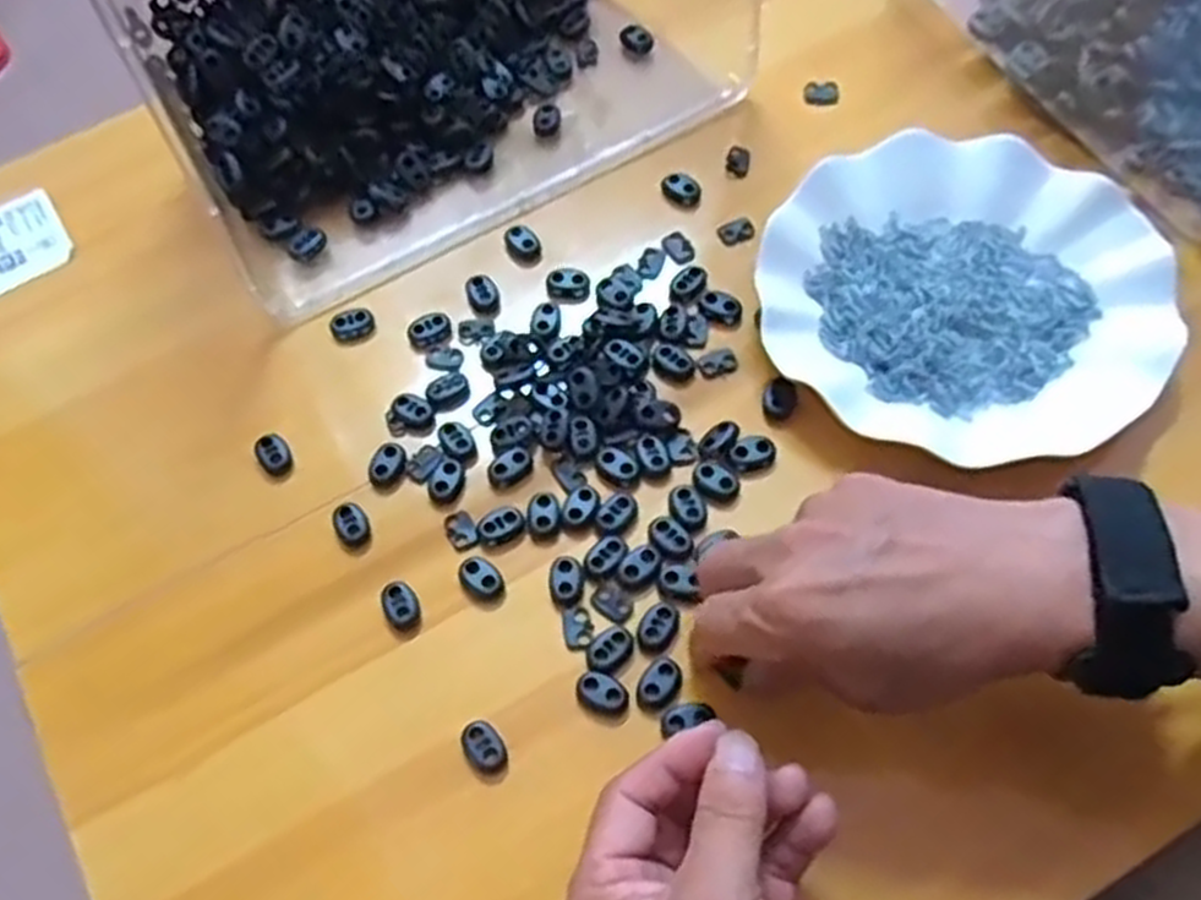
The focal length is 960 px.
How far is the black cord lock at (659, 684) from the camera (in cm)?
39.4
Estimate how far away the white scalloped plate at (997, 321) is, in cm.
45.2
